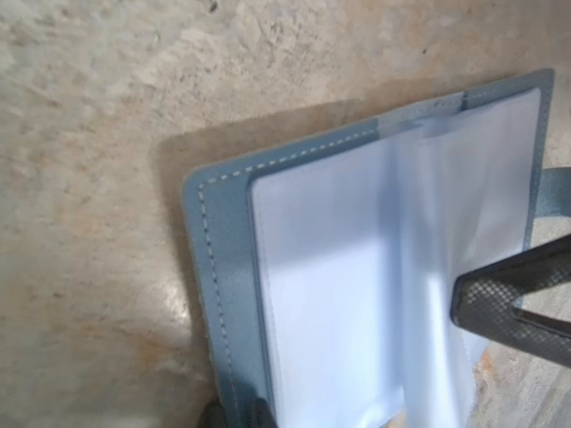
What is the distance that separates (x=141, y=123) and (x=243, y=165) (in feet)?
0.079

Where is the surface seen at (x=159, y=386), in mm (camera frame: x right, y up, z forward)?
(-32, -41, 82)

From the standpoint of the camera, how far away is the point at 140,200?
0.071 meters

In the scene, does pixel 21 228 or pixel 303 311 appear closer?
pixel 21 228

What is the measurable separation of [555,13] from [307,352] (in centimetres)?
16.4

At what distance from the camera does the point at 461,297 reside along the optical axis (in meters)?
0.107

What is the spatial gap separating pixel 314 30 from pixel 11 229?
8.1cm

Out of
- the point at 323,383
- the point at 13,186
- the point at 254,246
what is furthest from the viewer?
the point at 323,383

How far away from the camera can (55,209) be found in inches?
2.41

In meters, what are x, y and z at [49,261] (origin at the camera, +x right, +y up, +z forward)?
(-0.047, -0.009, 0.062)

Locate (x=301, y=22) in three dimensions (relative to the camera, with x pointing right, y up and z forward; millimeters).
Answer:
(3, 44, 88)

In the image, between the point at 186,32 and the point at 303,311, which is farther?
the point at 303,311

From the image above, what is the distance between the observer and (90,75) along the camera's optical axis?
61mm

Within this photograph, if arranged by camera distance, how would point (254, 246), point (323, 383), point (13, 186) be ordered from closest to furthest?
point (13, 186) < point (254, 246) < point (323, 383)

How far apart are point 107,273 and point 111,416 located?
0.034 m

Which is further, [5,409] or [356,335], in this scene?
[356,335]

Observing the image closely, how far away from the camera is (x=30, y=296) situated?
0.200 ft

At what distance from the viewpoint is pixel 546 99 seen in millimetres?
161

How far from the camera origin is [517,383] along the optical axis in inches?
8.83

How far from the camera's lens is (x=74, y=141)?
0.061 metres

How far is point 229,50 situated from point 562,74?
6.56 inches

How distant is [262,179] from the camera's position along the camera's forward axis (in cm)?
8.2

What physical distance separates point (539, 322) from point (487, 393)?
116mm
